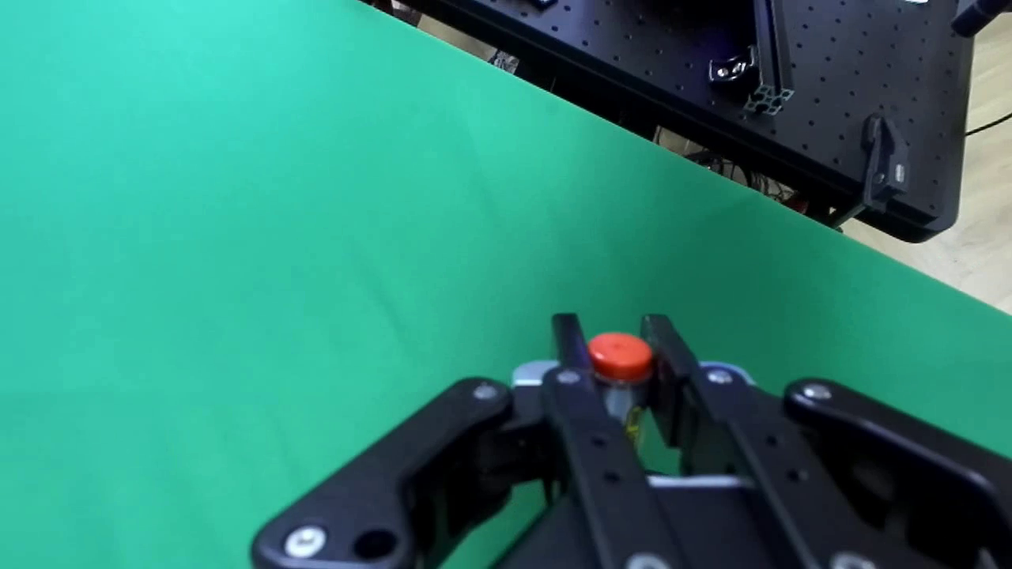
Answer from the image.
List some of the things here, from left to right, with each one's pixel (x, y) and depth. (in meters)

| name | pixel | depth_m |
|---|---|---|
| black aluminum profile | [775, 87] | 0.488 |
| black perforated metal board | [851, 60] | 0.560 |
| black metal bracket | [887, 171] | 0.480 |

